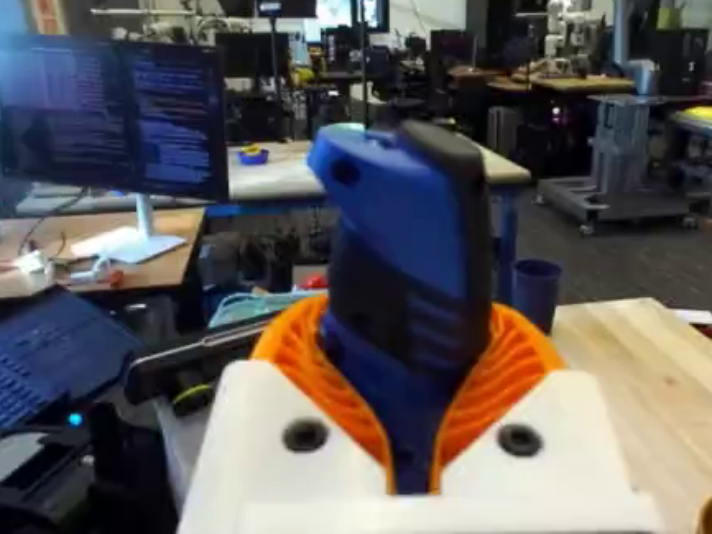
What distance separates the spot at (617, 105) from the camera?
around 4.248 m
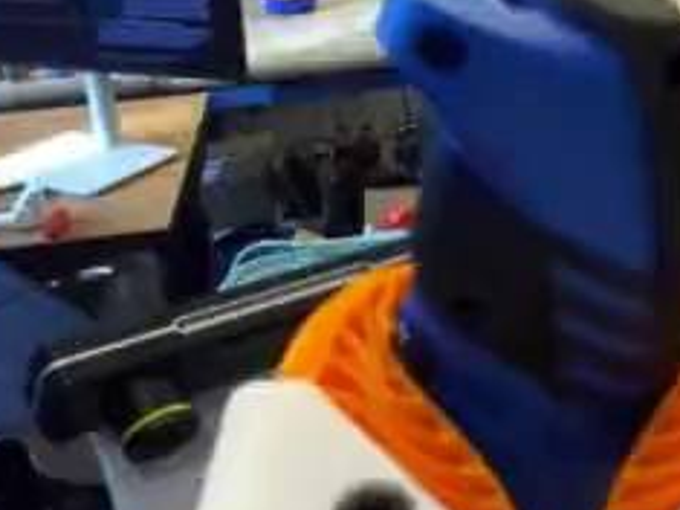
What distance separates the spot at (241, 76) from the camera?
around 1.575 m
